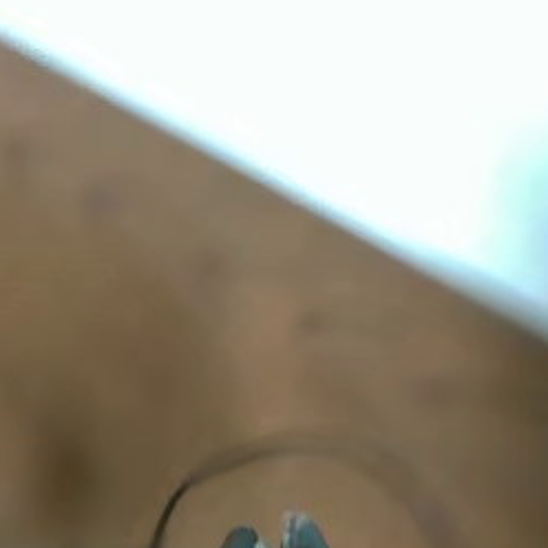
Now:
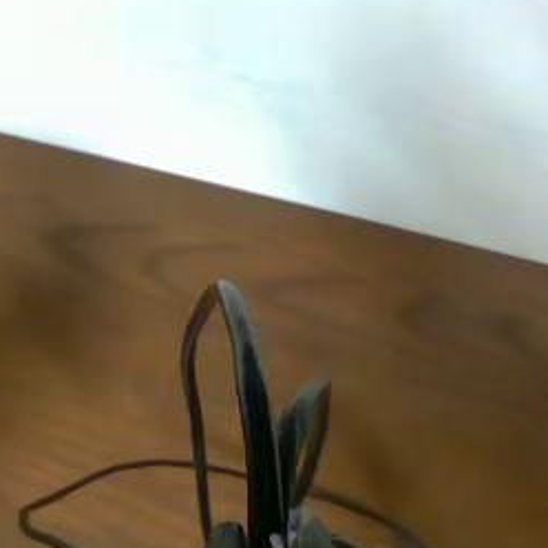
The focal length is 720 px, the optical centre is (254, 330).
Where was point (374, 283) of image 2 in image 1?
[545, 427]
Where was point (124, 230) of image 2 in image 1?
[272, 281]
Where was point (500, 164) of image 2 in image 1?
out of view
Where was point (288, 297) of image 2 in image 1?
[441, 415]
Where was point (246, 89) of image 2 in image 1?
[474, 170]
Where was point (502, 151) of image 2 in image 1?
out of view
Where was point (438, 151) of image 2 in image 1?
out of view
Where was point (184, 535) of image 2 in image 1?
out of view
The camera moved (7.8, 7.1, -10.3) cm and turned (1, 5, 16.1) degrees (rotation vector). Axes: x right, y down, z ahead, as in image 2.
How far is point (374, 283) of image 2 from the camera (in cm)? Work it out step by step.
Match in image 1: (545, 427)
Lens distortion: small
With the camera's turn undone = (545, 427) rotated by (-1, -5, -16.1) degrees = (492, 363)
Shift in x = 492 - 374 = 118 px
Pixels from centre = 492 - 254 = 238 px
Depth = (focal length × move right - pixels from centre × move ahead) / shift = (720 × 7.8 - 238 × (-10.3)) / 118 = (5616 - (-2451.4)) / 118 = 8067.4 / 118 = 68.4 cm
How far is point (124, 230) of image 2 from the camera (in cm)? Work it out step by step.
Match in image 1: (272, 281)
Lens distortion: small
With the camera's turn undone = (272, 281) rotated by (-1, -5, -16.1) degrees = (197, 299)
Shift in x = 197 - 124 = 73 px
Pixels from centre = 197 - 254 = -57 px
Depth = (focal length × move right - pixels from centre × move ahead) / shift = (720 × 7.8 - (-57) × (-10.3)) / 73 = (5616 - 587.1) / 73 = 5028.9 / 73 = 68.9 cm
